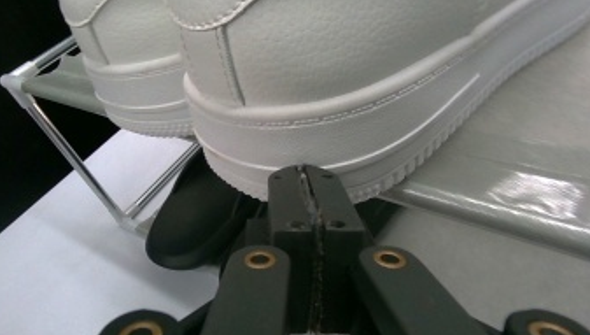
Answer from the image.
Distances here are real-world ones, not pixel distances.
I'm wondering how far pixel (88, 21) is from pixel (2, 71). The distance is about 110.7 centimetres.
I'm wondering how far pixel (405, 30) is from pixel (21, 174). The distance is about 126.7 centimetres.
I'm wondering how far pixel (375, 192) is from pixel (375, 148). The distance is about 1.8 centimetres.
Camera distance of pixel (499, 318)? Somewhere near 26.9 centimetres.
